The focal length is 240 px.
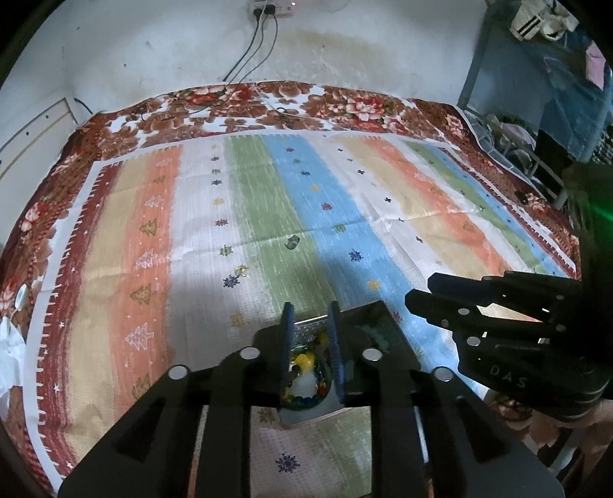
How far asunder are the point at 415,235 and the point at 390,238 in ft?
0.203

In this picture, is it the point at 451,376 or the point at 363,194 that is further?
the point at 363,194

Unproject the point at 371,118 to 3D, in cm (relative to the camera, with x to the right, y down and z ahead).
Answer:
(25.4, -56.2, 84.6)

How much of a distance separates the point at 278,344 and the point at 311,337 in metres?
0.174

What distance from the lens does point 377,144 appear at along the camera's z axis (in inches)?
27.24

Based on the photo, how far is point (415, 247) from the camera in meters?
0.400

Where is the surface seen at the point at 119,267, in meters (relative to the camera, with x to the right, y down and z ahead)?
(-0.303, 0.024, 0.282)

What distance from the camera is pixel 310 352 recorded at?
0.250 metres

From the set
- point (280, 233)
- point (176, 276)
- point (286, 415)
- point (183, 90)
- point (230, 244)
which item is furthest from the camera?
point (183, 90)

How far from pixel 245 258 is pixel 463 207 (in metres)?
0.562

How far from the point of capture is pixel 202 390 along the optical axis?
2.49 inches

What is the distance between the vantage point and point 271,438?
181 millimetres

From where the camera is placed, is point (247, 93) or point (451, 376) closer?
point (451, 376)

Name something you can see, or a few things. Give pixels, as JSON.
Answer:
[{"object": "bright beaded bracelet", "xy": [307, 383]}]

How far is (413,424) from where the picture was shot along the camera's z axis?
4.6 cm

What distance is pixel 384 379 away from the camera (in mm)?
66

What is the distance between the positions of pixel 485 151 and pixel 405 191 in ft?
3.072

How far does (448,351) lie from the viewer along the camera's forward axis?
26.6 centimetres
